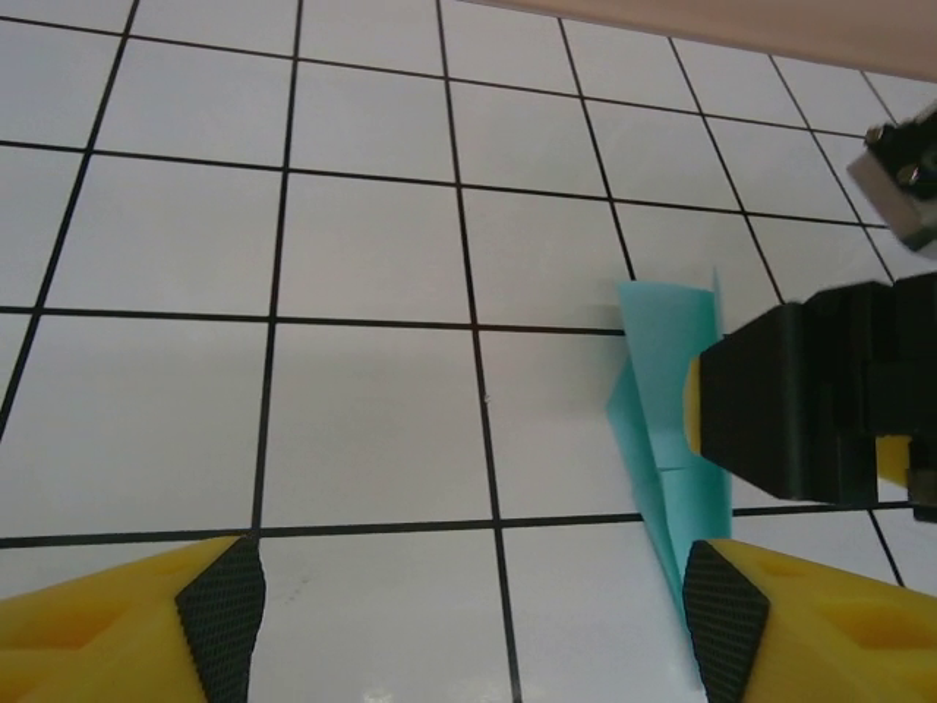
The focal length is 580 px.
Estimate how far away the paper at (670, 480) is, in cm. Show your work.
Actual size ~ 15.7 cm
Edges: (659, 284), (678, 611)
Size in pixels = sqrt((678 - 659)**2 + (611 - 284)**2) = 328 px
Depth = focal length * actual size / size in pixels = 580 * 15.7 / 328 = 27.8 cm
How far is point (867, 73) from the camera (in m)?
0.53
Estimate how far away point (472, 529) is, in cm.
24.7
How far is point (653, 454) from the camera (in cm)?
27.2
